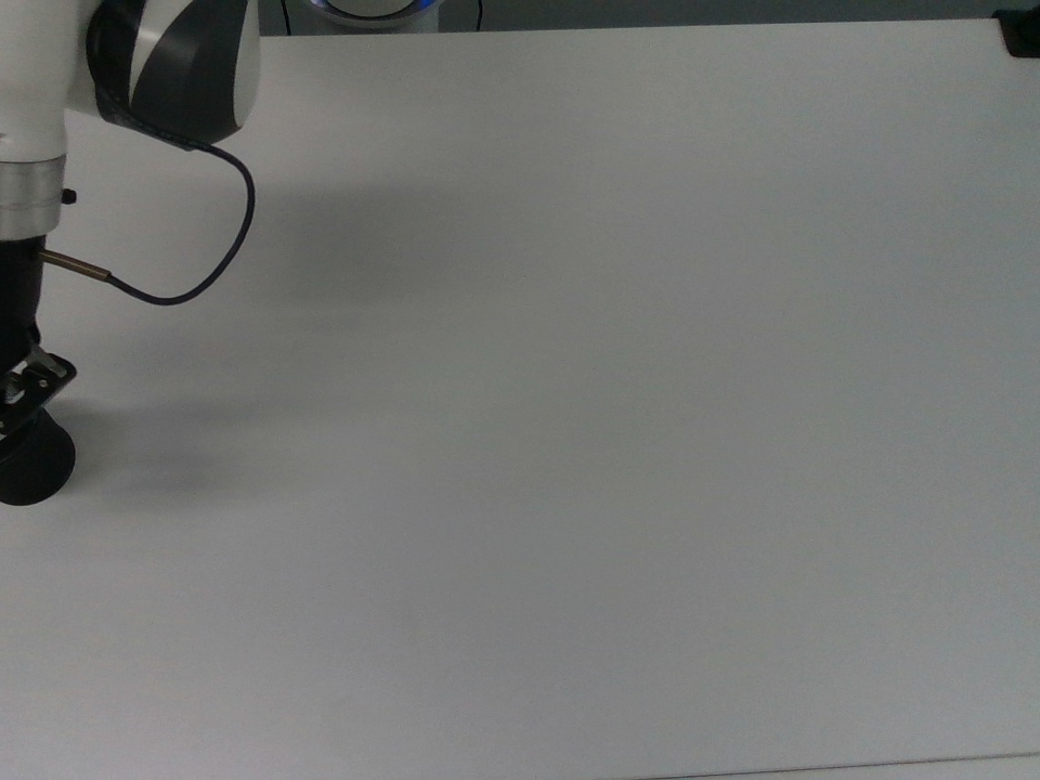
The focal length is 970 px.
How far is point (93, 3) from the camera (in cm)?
56.5
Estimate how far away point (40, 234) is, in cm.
59.5
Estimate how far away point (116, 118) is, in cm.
61.2
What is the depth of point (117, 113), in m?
0.600
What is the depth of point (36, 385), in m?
0.603
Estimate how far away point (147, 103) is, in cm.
58.6
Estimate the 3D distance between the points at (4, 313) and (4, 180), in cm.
8.7
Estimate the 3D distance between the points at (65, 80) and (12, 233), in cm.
9.1
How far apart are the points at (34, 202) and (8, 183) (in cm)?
1.9
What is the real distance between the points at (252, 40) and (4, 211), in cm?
18.4
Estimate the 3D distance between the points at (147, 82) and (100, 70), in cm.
2.9
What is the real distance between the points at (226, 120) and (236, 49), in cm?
4.4
